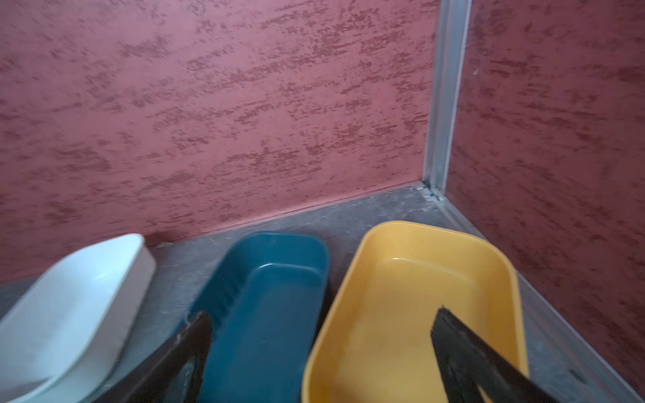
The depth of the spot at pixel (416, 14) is 35.3 cm.
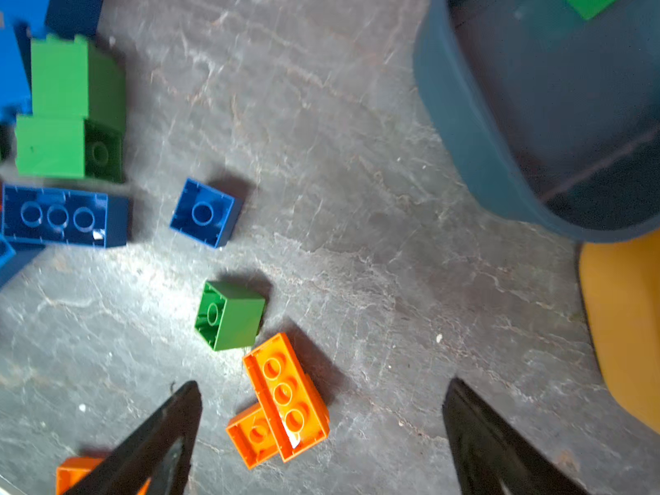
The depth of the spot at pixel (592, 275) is 18.6 cm.
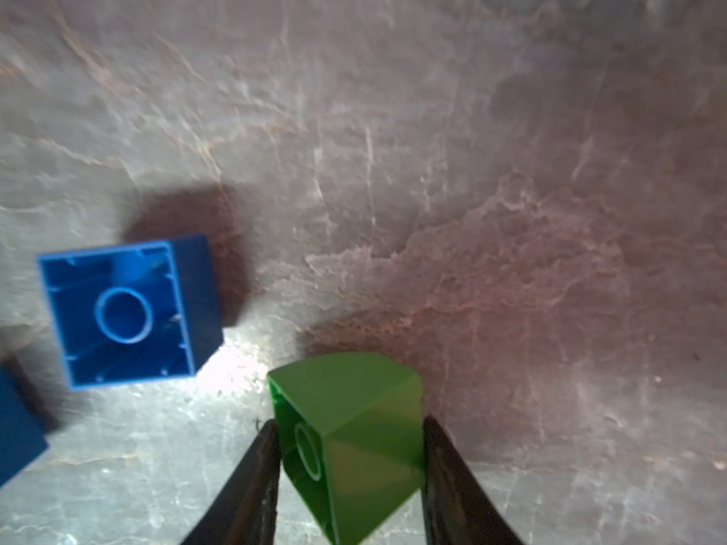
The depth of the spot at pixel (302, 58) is 8.3 cm.
